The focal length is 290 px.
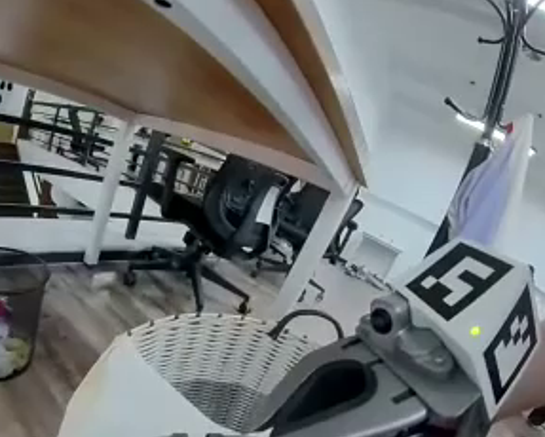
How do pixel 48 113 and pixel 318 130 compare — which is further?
pixel 48 113

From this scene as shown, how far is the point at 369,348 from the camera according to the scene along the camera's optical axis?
7.43 inches

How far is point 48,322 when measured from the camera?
667mm

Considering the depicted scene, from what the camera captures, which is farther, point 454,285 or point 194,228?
point 194,228

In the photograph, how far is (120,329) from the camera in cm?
82.3

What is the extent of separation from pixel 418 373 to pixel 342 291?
3.316m

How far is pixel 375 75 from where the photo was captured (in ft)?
13.783

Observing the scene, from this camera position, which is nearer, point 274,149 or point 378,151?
point 274,149

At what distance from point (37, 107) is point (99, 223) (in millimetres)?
5816

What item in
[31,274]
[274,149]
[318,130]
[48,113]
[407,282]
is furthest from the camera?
[48,113]

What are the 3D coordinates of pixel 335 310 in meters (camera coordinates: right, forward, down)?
(0.544, 2.348, 0.742)

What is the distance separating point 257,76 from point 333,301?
102.08 inches

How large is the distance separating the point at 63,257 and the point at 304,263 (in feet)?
3.389

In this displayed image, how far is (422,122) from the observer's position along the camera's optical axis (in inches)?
208.59

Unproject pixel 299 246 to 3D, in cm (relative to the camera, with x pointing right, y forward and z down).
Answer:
(20.0, 218.3, 20.0)

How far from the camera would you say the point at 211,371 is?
427 millimetres

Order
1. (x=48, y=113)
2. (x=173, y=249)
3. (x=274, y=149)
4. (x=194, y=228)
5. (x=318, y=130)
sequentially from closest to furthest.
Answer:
(x=318, y=130), (x=274, y=149), (x=194, y=228), (x=173, y=249), (x=48, y=113)

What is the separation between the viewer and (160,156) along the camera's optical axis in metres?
1.575

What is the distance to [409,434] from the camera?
14.2 centimetres

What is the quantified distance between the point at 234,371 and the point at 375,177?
5634mm

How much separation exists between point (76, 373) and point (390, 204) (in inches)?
222.90

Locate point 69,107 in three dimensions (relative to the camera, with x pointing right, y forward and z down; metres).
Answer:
(-3.370, 4.289, -2.183)

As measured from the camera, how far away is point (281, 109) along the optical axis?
1.016 feet
